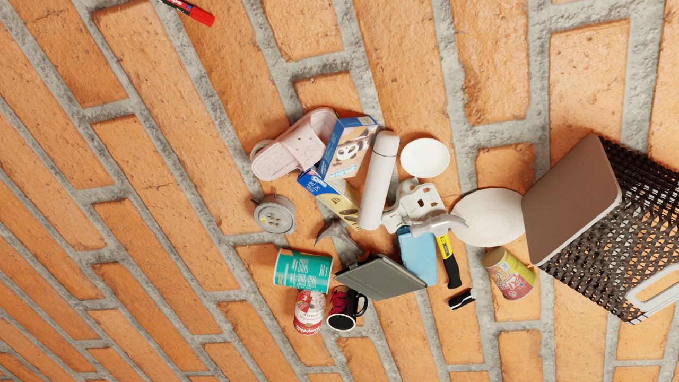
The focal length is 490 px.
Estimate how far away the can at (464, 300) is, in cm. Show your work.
Edge pixels: (448, 306), (475, 293)
True size across the line of sight ≈ 8.1 cm
Apparent size = √((475 − 448)² + (306 − 293)²) = 30 px
Distance from the camera = focal length × true size ÷ apparent size = 490 × 8.1 ÷ 30 = 132.3 cm
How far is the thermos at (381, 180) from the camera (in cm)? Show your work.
Edge pixels: (390, 131), (367, 230)
True size across the line of sight ≈ 22.2 cm
Apparent size = √((390 − 367)² + (230 − 131)²) = 102 px
Distance from the camera = focal length × true size ÷ apparent size = 490 × 22.2 ÷ 102 = 106.6 cm
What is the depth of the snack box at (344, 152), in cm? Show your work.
Edge pixels: (358, 116), (333, 179)
True size across the line of sight ≈ 14.3 cm
Apparent size = √((358 − 333)² + (179 − 116)²) = 68 px
Distance from the camera = focal length × true size ÷ apparent size = 490 × 14.3 ÷ 68 = 103.0 cm
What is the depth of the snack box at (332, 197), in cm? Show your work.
Edge pixels: (297, 176), (360, 228)
True size across the line of sight ≈ 19.0 cm
Apparent size = √((360 − 297)² + (228 − 176)²) = 82 px
Distance from the camera = focal length × true size ÷ apparent size = 490 × 19.0 ÷ 82 = 113.5 cm
